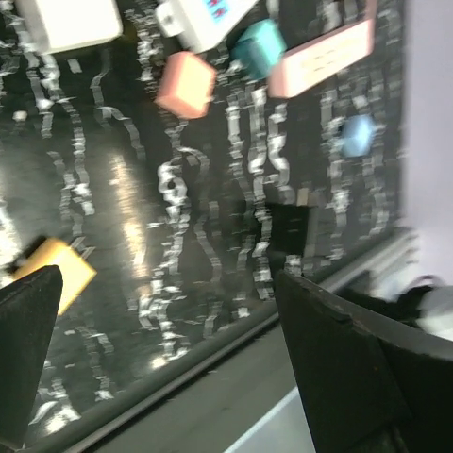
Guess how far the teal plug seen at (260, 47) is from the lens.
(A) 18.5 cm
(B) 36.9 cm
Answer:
B
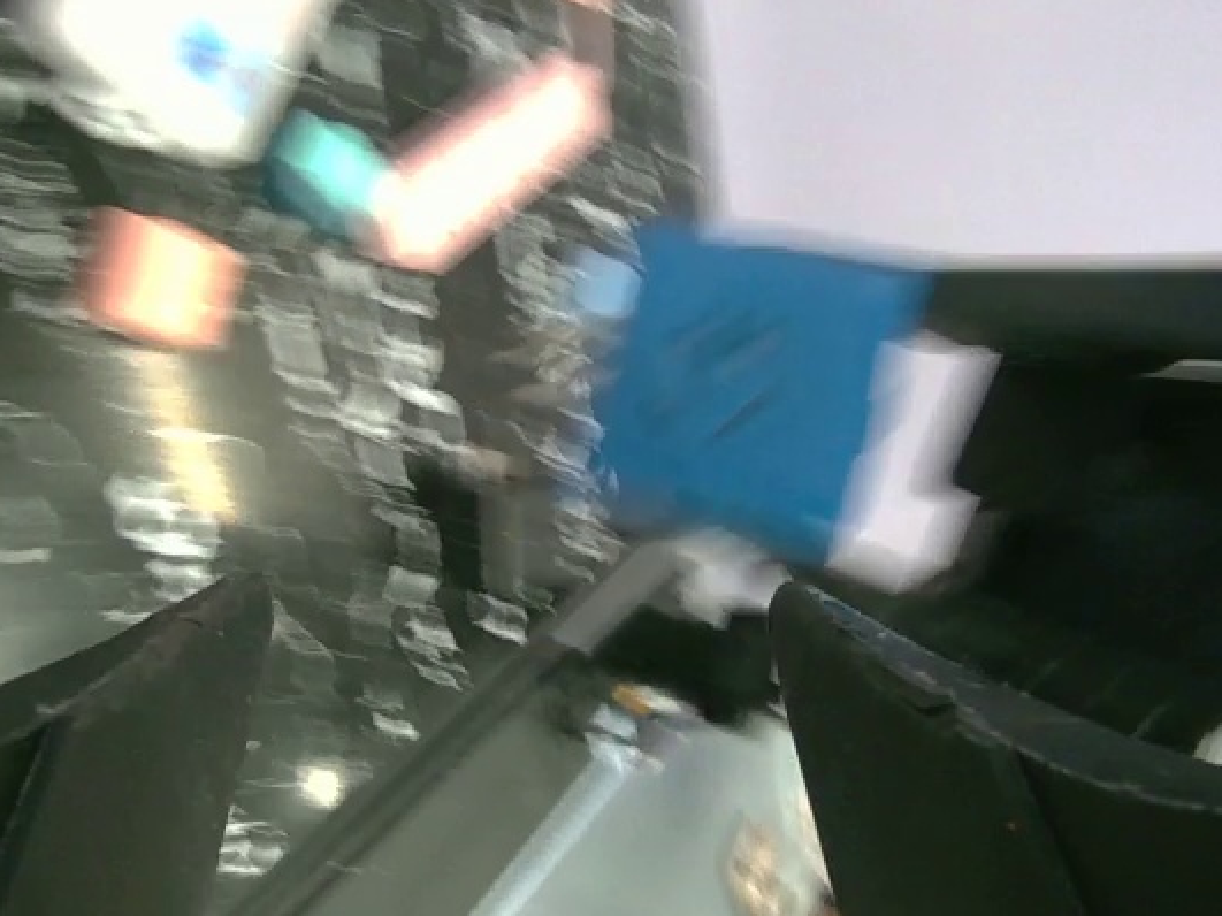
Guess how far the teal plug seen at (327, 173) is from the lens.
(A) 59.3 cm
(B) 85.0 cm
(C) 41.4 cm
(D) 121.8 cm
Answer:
C
